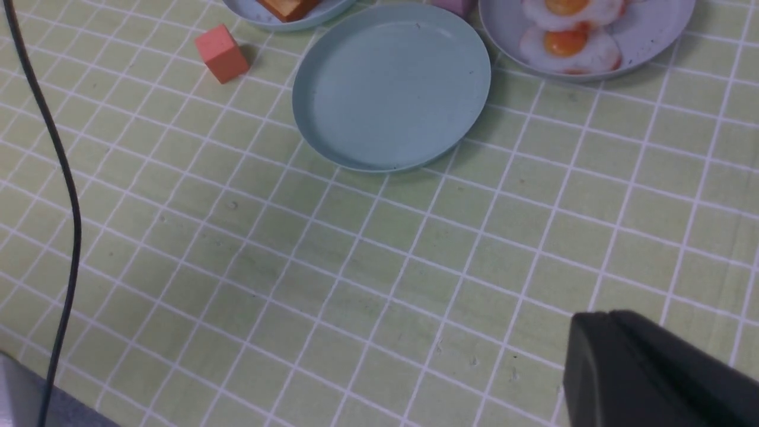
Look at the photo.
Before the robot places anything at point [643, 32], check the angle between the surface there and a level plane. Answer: 1°.
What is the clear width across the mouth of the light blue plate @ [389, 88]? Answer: 6.9 inches.
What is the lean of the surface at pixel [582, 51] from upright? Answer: 87°.
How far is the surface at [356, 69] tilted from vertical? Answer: 88°.
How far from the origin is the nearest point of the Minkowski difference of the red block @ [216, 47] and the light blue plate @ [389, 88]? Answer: 2.6 inches.
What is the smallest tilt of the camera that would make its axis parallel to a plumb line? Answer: 28°.
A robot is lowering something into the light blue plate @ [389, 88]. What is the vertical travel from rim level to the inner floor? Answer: 0.6 inches.
